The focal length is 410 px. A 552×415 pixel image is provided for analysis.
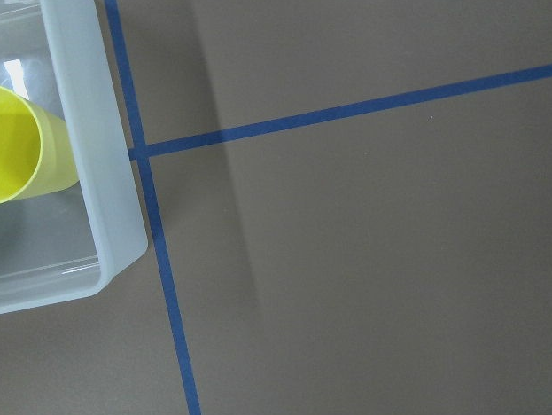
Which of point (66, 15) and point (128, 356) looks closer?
point (66, 15)

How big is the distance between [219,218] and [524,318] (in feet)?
0.878

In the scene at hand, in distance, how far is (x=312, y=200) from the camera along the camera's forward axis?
0.342 m

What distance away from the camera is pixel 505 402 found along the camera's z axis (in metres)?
0.344

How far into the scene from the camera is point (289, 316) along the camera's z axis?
13.63 inches

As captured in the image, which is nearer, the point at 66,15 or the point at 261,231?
the point at 66,15

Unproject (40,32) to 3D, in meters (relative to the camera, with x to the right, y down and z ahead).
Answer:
(-0.195, -0.145, 0.342)

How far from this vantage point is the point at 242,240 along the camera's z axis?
0.345 meters

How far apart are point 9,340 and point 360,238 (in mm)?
312

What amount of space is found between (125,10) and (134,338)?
27.4 cm

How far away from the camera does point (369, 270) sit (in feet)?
1.125

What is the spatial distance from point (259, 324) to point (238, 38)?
0.238m

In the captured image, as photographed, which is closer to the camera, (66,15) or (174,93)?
(66,15)

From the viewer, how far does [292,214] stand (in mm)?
343

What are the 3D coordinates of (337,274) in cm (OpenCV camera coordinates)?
(5.1, 5.6, 34.4)

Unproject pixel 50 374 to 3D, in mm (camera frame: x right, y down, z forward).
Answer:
(-193, 143, 353)

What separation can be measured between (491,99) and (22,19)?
39.2 centimetres

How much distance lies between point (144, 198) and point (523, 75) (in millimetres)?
327

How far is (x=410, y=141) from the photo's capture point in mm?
338

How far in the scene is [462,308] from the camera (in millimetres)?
342

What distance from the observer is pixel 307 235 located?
34.3 centimetres
